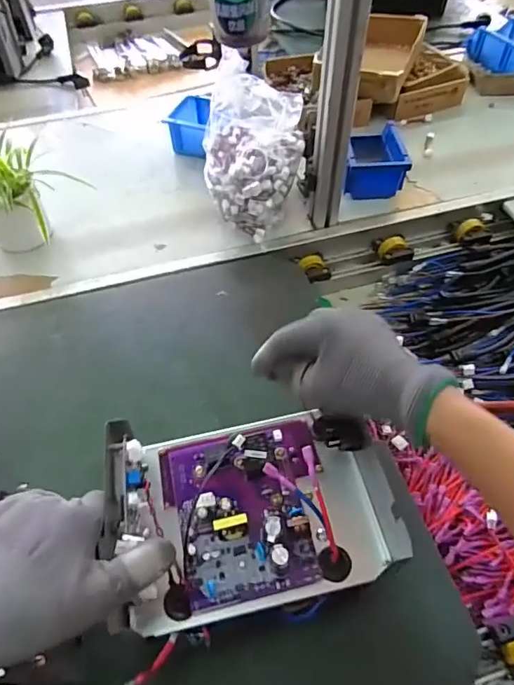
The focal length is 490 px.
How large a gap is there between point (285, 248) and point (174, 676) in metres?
0.584

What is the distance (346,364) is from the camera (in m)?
0.342

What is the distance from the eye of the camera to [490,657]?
516mm

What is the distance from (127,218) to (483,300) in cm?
60.3

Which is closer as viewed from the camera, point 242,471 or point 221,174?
point 242,471

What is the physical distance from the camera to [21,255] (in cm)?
79.3

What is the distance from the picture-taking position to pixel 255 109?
2.387 feet

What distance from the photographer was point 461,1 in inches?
51.71

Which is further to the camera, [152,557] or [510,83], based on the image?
[510,83]

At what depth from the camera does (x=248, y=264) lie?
30.21 inches

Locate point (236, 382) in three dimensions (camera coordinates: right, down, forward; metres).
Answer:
(-0.027, 0.052, 0.640)

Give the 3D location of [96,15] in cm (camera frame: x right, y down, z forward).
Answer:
(-46.4, -94.5, 138.0)

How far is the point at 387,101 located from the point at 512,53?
0.310 meters

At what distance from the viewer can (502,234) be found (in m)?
0.848

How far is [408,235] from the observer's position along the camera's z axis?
0.842m

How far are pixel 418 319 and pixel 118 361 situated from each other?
448 mm

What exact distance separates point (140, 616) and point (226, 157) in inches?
23.94

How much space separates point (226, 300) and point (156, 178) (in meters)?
0.350

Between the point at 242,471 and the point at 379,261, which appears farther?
the point at 379,261

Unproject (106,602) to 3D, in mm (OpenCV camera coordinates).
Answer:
(-89, 155, 295)

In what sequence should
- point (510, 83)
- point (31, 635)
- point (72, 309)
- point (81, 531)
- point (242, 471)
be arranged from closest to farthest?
point (31, 635), point (81, 531), point (242, 471), point (72, 309), point (510, 83)

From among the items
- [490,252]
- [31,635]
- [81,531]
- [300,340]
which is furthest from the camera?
[490,252]

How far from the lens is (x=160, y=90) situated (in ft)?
4.163
